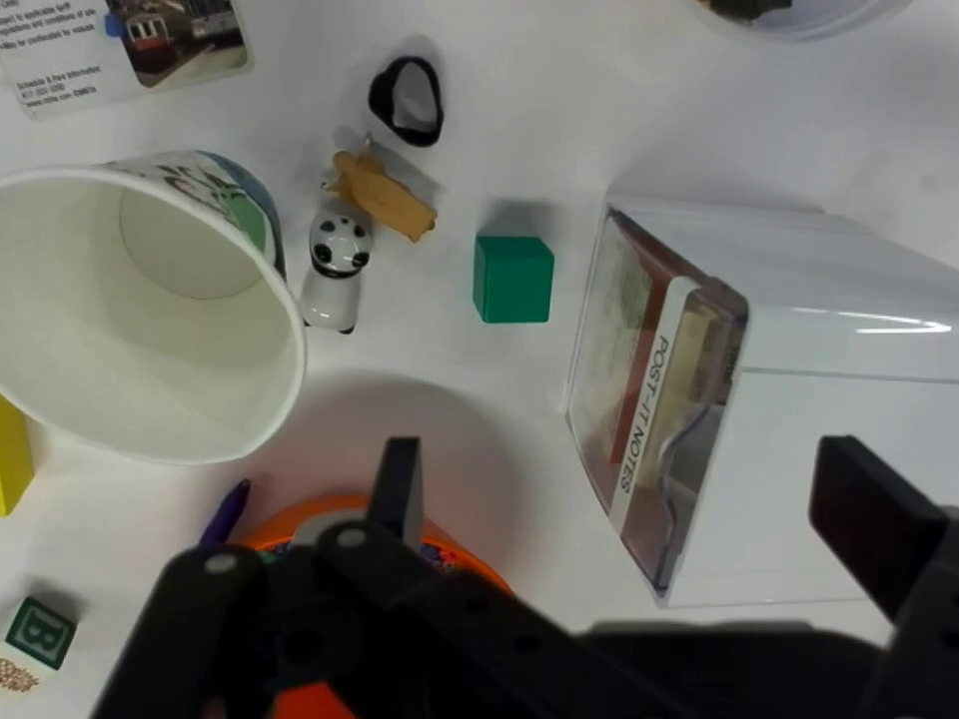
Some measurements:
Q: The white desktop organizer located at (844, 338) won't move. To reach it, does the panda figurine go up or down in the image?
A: Down.
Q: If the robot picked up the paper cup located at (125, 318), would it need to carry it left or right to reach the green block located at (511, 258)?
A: Right.
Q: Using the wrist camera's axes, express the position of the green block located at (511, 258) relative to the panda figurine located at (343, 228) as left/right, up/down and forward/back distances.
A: Right: 6.9 centimetres, then down: 1.1 centimetres, then forward: 0.7 centimetres.
